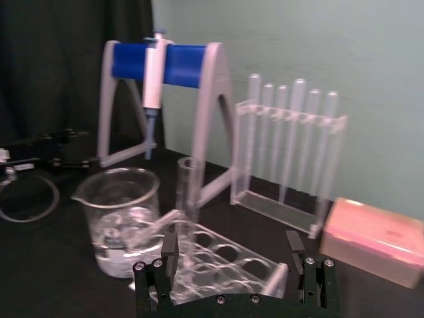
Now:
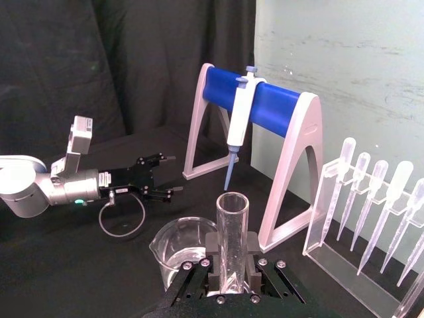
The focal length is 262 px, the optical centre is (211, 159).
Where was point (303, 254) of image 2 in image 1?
[232, 203]
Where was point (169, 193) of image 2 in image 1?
[86, 164]
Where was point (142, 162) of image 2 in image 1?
[47, 137]
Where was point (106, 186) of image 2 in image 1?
[2, 162]
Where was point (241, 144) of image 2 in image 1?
[158, 107]
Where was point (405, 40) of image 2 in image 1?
[278, 28]
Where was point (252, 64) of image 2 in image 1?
hidden
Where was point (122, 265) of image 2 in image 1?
[34, 253]
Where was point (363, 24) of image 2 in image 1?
[246, 18]
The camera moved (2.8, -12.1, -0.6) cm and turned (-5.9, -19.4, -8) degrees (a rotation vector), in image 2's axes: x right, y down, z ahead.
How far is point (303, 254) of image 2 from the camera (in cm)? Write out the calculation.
Same point in image 1: (232, 203)
Lens distortion: small
Corrected for the turn = (232, 203) rotated by (5.9, 19.4, 8) degrees = (321, 187)
Disparity in y = 187 - 254 = -67 px
Pixels from centre = 187 - 159 = 28 px
Depth = (focal length · move down - pixels from centre · move ahead) / disparity = (262 · (-12.1) - 28 · (-0.6)) / (-67) = (-3170.2 - (-16.8)) / (-67) = -3153.4 / (-67) = 47.1 cm
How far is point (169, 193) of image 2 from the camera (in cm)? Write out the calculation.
Same point in image 1: (86, 164)
Lens distortion: small
Corrected for the turn = (86, 164) rotated by (5.9, 19.4, 8) degrees = (185, 128)
Disparity in y = 128 - 193 = -65 px
Pixels from centre = 128 - 159 = -31 px
Depth = (focal length · move down - pixels from centre · move ahead) / disparity = (262 · (-12.1) - (-31) · (-0.6)) / (-65) = (-3170.2 - 18.6) / (-65) = -3188.8 / (-65) = 49.1 cm
